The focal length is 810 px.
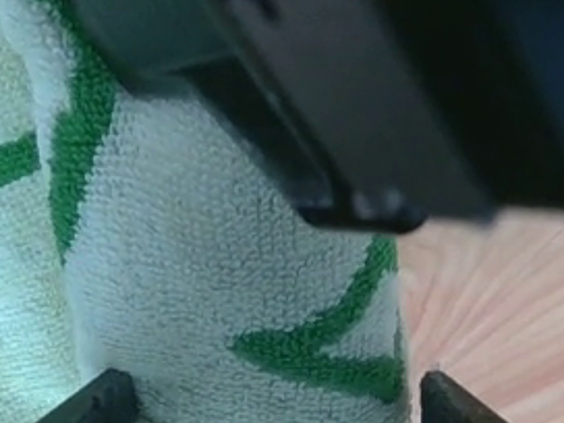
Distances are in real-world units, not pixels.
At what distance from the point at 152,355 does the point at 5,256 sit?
4.0 centimetres

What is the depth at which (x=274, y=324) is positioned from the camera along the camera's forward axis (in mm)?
120

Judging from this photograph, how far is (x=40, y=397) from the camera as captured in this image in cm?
16.3

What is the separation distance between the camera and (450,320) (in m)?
0.18

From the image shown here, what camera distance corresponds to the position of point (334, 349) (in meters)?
0.12

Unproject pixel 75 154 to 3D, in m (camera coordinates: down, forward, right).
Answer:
(-0.008, 0.114, -0.029)

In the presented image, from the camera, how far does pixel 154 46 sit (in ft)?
0.30

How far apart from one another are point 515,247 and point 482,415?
0.201 feet

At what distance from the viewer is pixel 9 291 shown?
153mm

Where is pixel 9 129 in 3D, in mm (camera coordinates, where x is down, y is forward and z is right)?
(-14, 142, -48)

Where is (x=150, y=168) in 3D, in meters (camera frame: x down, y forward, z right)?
(-0.006, 0.112, -0.018)

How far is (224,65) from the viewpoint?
0.08 m

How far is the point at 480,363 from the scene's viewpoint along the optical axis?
0.605ft

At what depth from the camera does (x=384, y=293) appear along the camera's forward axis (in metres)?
0.12
